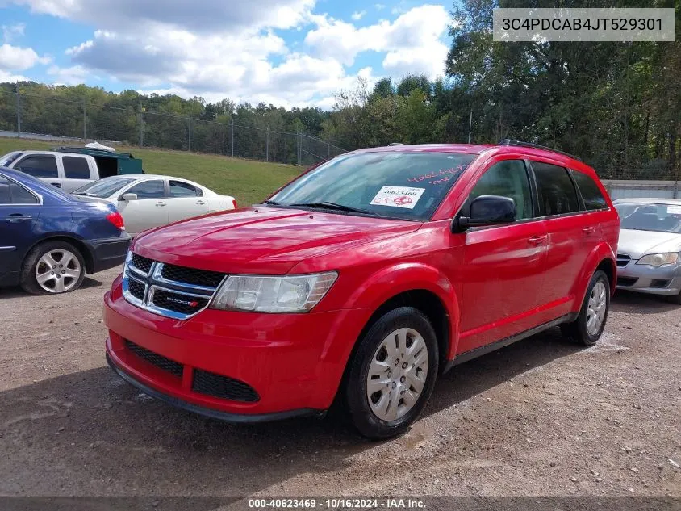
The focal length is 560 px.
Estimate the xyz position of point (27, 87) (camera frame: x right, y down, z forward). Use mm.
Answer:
(-15672, -8392, 27965)

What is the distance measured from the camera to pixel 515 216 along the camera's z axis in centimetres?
391

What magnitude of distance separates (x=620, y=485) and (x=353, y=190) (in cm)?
240

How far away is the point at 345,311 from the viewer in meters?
2.81

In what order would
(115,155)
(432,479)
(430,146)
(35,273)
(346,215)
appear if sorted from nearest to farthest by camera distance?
(432,479), (346,215), (430,146), (35,273), (115,155)

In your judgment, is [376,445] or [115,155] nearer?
[376,445]

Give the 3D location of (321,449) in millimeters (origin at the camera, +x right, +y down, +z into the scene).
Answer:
(-106, 1080, 3117)

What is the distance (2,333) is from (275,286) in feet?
11.6

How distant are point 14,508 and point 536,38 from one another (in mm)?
35617

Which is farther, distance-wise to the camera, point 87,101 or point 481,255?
point 87,101

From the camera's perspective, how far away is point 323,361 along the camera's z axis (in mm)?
2768

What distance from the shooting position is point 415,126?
54.6 meters

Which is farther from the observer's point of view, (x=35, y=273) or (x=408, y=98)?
(x=408, y=98)

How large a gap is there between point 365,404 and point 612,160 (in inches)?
1284

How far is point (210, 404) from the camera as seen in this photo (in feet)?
9.00

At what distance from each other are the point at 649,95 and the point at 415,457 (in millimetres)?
31066

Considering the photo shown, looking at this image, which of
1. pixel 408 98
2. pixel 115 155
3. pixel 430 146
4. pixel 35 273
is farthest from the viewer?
pixel 408 98

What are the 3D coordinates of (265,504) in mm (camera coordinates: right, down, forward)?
(-344, 1150, 2580)

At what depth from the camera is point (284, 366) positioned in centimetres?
267

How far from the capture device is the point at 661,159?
2803 cm

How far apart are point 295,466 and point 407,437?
74 centimetres

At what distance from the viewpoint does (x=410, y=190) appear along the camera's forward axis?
3728 mm

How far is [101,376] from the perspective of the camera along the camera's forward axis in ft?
13.3
